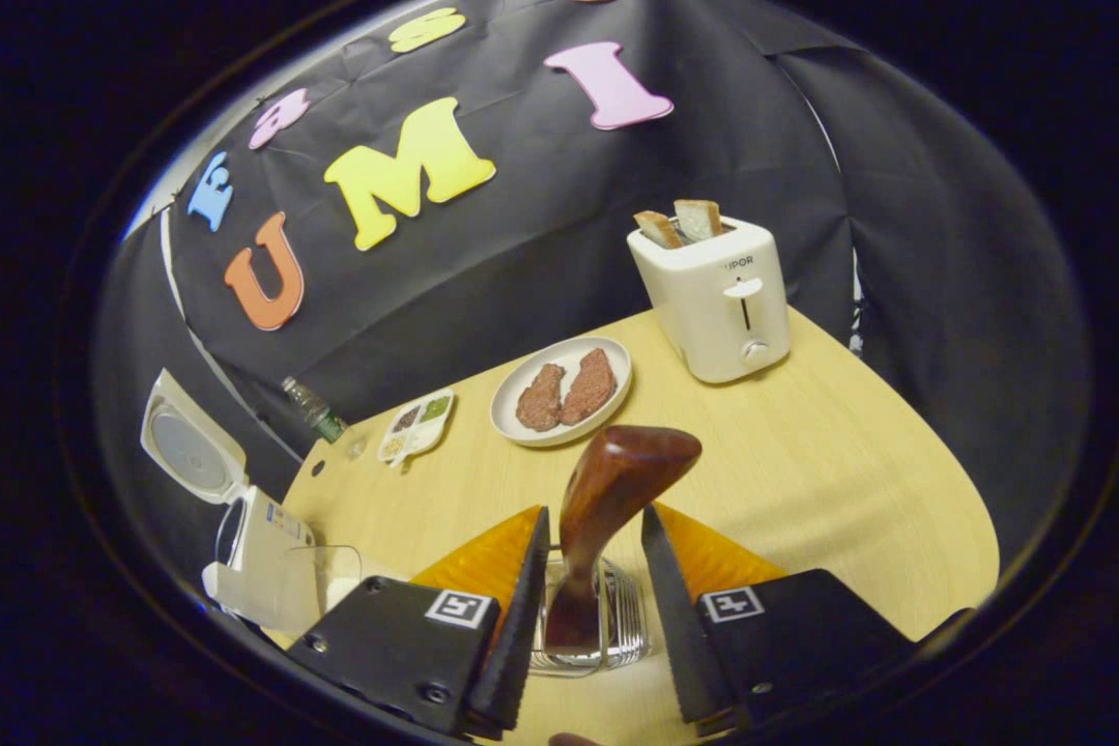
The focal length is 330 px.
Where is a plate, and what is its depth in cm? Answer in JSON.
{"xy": [566, 353], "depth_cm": 52.2}
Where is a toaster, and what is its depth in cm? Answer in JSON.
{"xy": [713, 281], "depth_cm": 26.5}
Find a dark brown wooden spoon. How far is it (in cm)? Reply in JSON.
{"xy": [635, 462], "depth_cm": 8.5}
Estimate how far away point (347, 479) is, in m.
0.510
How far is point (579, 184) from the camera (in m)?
0.529
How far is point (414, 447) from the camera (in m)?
0.486
